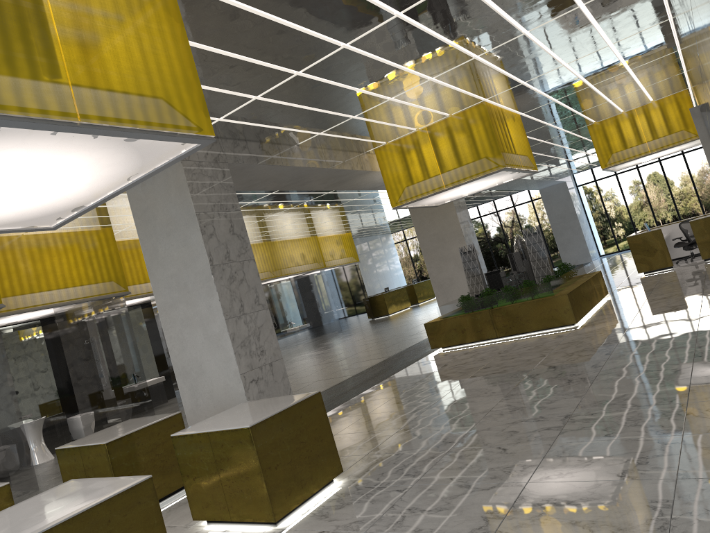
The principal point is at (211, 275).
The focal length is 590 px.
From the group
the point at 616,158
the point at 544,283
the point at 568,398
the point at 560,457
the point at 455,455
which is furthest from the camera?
the point at 616,158

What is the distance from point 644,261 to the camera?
2157 cm

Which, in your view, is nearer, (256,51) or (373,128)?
(256,51)

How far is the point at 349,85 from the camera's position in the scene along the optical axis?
10.8m

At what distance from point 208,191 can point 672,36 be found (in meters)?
11.4

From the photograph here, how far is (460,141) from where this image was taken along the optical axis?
1510 centimetres

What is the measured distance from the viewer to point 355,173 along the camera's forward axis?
16.5 metres

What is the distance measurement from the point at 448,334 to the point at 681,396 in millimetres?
9066

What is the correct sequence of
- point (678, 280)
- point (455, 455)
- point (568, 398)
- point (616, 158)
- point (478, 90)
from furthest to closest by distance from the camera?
1. point (616, 158)
2. point (678, 280)
3. point (478, 90)
4. point (568, 398)
5. point (455, 455)

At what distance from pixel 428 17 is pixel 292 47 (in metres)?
2.14

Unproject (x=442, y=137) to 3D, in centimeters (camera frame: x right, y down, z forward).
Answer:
(602, -358, 1539)

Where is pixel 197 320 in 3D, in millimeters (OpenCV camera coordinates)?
(-262, 829, 10974)

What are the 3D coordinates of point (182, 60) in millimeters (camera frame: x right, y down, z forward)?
(-290, -2186, 6027)

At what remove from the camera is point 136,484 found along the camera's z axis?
5193 millimetres

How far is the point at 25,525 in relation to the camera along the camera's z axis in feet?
15.6

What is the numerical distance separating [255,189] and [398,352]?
7.62 meters

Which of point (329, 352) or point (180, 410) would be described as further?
point (329, 352)

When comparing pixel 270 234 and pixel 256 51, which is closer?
pixel 256 51

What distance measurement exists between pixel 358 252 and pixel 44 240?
106 ft

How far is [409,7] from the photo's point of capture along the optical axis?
8.42m

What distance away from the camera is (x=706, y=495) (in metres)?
4.65

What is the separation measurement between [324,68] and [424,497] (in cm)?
674

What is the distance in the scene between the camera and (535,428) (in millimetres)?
7459
